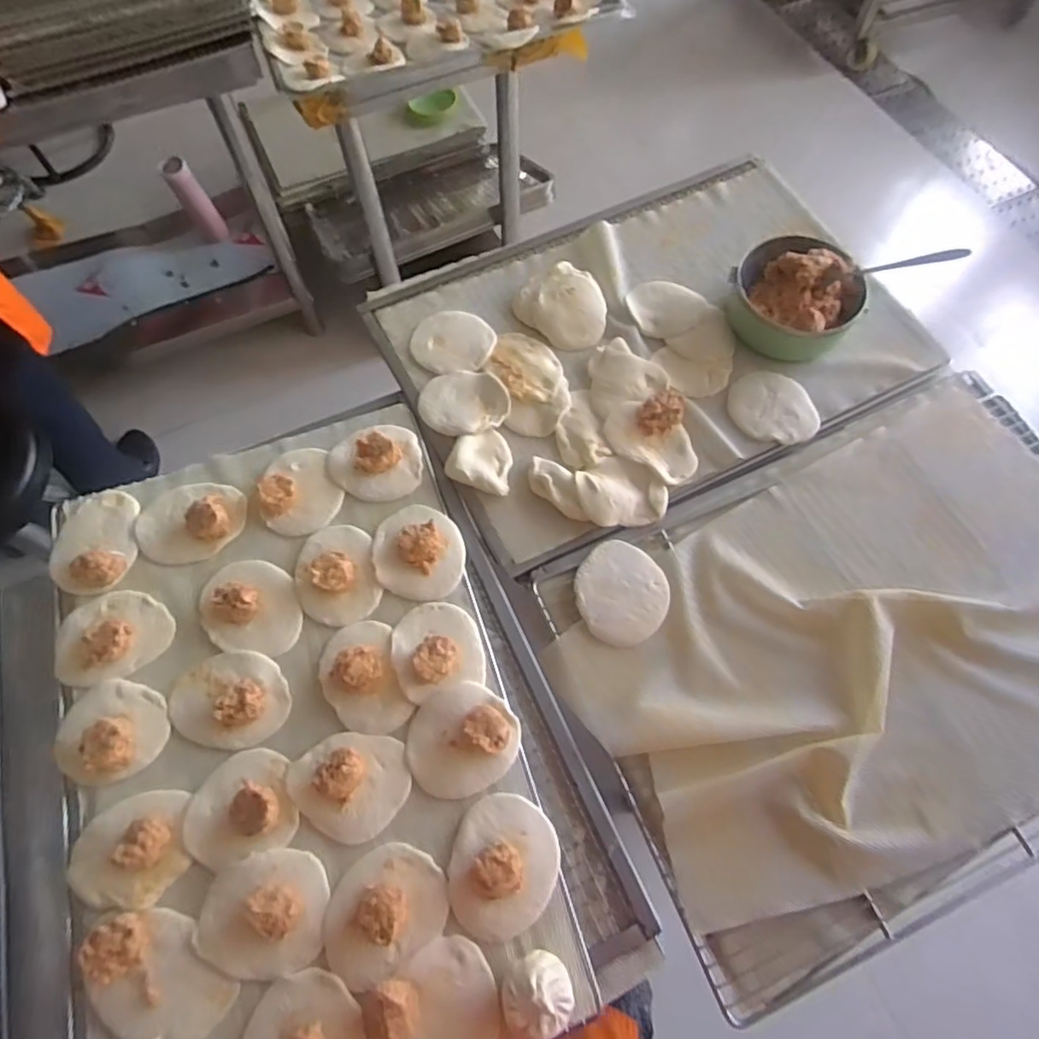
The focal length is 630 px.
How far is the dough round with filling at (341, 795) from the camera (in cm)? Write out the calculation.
Edges: (286, 782), (412, 782)
Physical size ~ 10.8 cm
Size in the image = 412 - 286 = 126 px
Distance = focal length * physical size / size in the image = 630 * 10.8 / 126 = 54.0 cm
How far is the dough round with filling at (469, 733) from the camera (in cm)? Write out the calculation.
Edges: (463, 682), (463, 799)
Physical size ~ 10.4 cm
Size in the image = 799 - 682 = 117 px
Distance = focal length * physical size / size in the image = 630 * 10.4 / 117 = 56.0 cm
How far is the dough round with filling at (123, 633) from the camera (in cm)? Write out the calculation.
Edges: (55, 669), (176, 622)
Physical size ~ 12.4 cm
Size in the image = sqrt((176 - 55)**2 + (669 - 622)**2) = 130 px
Distance = focal length * physical size / size in the image = 630 * 12.4 / 130 = 60.1 cm
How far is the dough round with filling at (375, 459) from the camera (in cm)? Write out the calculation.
Edges: (326, 463), (424, 464)
Physical size ~ 10.5 cm
Size in the image = sqrt((424 - 326)**2 + (464 - 463)**2) = 98 px
Distance = focal length * physical size / size in the image = 630 * 10.5 / 98 = 67.5 cm
